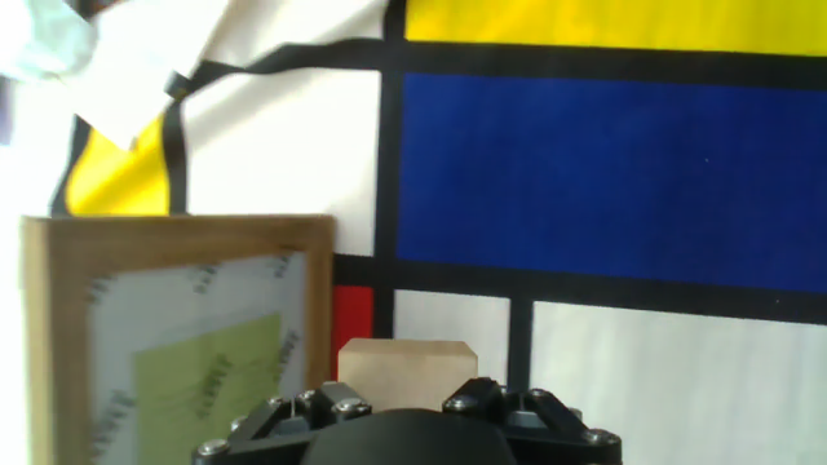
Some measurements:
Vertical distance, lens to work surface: 492mm
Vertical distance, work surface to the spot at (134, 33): 22mm
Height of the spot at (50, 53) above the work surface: 36mm
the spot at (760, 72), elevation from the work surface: 0mm
